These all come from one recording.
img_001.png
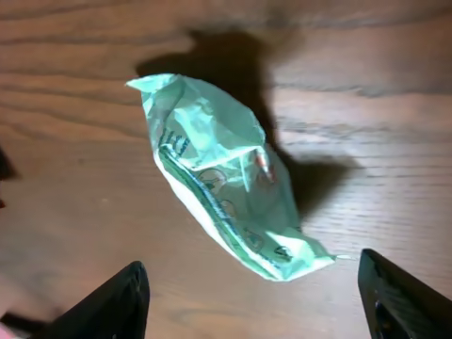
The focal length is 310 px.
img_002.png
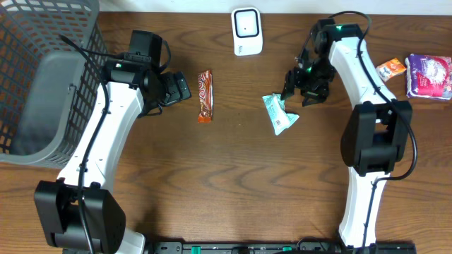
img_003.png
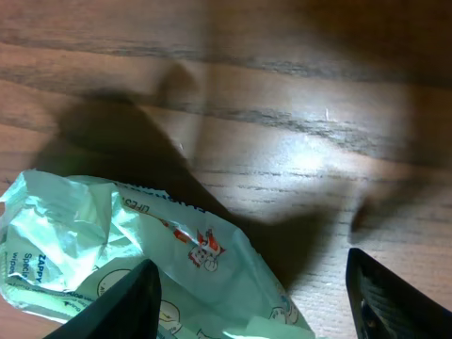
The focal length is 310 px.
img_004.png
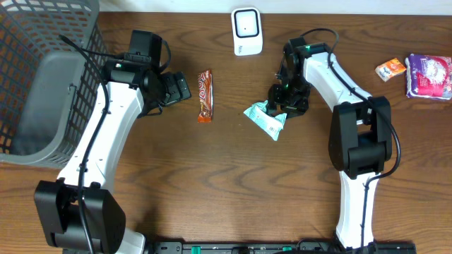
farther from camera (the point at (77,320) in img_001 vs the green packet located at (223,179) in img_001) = The green packet located at (223,179) in img_001
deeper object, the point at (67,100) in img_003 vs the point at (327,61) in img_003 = The point at (67,100) in img_003
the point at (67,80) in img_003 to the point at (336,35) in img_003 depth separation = 1.1 inches
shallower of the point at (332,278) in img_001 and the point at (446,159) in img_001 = The point at (446,159) in img_001
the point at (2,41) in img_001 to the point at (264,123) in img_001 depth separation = 1.2 inches
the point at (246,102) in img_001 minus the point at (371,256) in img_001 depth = 2.2 inches
